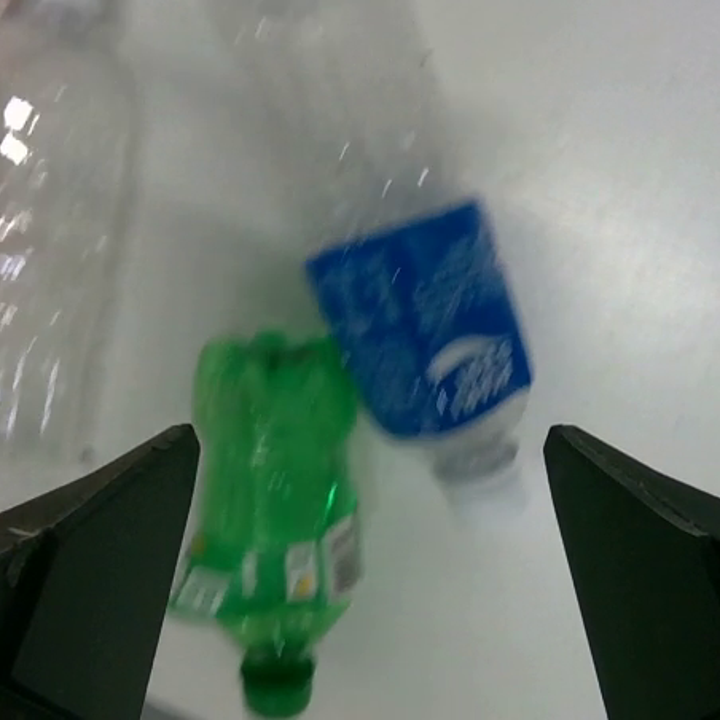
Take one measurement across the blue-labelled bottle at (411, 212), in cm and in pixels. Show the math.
True span ≈ 6.7 cm
Opposite edges: (310, 249), (470, 192)
Span in the image = sqrt((470 - 310)^2 + (249 - 192)^2) = 170 px
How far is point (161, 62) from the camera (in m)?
0.244
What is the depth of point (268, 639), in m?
0.240
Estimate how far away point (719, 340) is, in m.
0.243
